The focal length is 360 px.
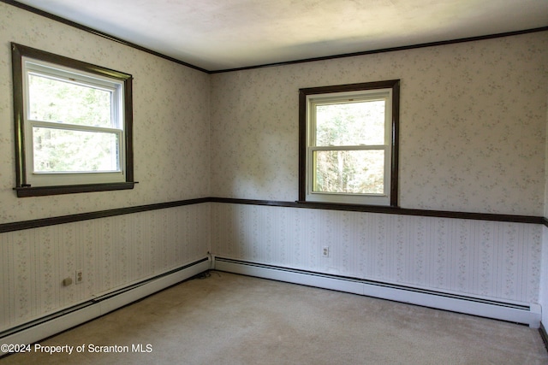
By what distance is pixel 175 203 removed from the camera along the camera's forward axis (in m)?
4.06

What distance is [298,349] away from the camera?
2650 millimetres

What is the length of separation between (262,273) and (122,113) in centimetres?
237

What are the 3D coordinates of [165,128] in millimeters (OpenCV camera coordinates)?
(-1199, -597, 3934)

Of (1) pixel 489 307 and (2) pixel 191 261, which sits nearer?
(1) pixel 489 307

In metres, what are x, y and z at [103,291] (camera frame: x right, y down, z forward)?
(-1.55, 0.99, 3.23)

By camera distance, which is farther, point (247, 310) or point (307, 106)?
point (307, 106)

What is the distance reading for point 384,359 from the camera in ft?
8.27

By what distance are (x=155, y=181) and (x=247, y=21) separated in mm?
1901

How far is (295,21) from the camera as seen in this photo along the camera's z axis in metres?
2.90

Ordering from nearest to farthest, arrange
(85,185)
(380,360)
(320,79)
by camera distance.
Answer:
(380,360) < (85,185) < (320,79)

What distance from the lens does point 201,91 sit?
14.7ft

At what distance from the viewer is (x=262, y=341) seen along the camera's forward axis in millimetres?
2760

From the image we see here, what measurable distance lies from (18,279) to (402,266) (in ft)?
11.0

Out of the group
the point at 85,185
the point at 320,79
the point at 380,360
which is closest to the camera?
the point at 380,360

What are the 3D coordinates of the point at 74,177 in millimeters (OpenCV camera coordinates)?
(-1686, -43, 3010)

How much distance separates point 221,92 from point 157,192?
1.55 m

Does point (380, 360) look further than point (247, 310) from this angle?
No

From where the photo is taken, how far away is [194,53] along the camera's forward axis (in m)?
3.81

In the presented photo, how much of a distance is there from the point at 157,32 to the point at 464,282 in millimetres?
3636

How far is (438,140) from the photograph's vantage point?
3402 millimetres

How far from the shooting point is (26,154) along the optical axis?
2660 millimetres

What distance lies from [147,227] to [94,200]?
2.30 ft
